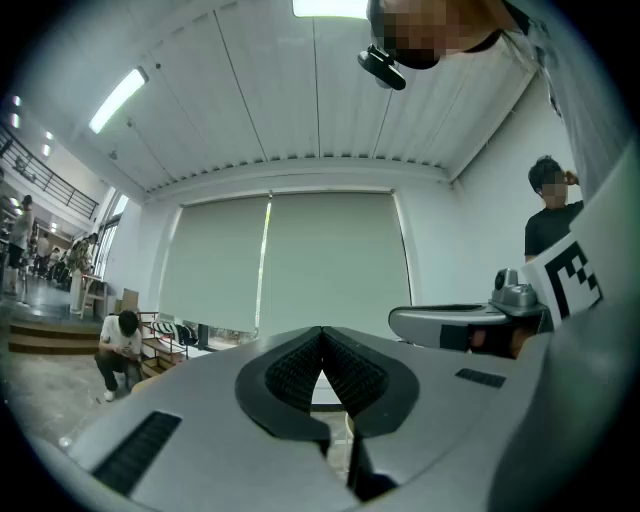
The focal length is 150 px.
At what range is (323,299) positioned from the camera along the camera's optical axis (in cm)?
166.7

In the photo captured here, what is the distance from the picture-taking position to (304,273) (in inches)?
69.50

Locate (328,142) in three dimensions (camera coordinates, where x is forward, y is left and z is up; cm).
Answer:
(169.5, -11.4, 146.5)

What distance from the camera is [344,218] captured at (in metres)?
1.977

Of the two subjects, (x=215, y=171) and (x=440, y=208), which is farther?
(x=215, y=171)

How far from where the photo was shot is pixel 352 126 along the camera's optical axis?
1464 mm

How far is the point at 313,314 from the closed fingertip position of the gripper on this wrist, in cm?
163.2

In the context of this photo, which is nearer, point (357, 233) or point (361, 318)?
point (361, 318)

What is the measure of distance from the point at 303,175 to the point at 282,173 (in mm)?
300

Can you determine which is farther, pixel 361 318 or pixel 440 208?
pixel 440 208

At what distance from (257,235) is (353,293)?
1440mm

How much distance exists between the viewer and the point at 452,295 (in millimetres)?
1423

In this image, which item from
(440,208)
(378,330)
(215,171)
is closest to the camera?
(378,330)

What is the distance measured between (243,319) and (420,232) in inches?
95.29

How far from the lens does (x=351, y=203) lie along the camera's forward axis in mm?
2048

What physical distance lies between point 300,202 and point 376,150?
130.6cm

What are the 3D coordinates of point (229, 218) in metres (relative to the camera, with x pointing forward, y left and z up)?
(2.054, 1.364, 0.552)

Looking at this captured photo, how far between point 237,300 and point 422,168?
3.230m

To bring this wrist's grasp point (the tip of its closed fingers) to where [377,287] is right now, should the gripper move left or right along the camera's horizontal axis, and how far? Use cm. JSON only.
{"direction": "right", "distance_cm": 67.1}

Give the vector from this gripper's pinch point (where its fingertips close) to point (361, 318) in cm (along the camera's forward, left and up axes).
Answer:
(147.8, -46.1, -66.3)

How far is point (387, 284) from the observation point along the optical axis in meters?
1.692

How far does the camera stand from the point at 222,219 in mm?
2055

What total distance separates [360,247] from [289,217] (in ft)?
3.374

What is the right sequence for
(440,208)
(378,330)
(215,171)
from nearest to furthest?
(378,330) → (440,208) → (215,171)

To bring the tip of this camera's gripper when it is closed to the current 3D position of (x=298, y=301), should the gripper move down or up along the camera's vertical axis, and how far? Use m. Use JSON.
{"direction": "down", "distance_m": 0.479}

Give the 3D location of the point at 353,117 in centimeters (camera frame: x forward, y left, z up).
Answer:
(135.0, -38.6, 157.5)

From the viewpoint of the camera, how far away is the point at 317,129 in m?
1.515
